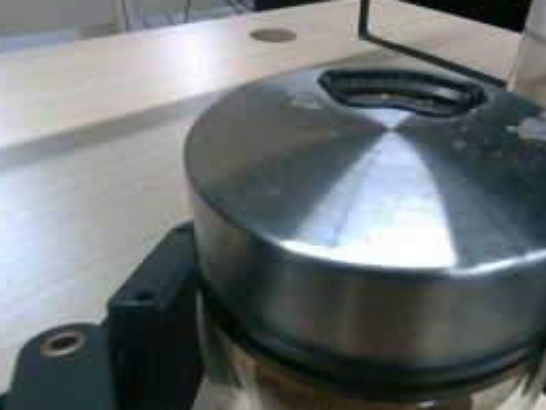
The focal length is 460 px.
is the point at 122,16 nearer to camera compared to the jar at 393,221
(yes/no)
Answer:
no
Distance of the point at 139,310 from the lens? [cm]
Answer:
7 cm
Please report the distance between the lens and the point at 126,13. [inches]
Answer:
60 in
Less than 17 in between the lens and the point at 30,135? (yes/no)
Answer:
yes
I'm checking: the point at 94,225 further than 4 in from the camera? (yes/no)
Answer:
yes
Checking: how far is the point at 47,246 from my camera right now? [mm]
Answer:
216 mm
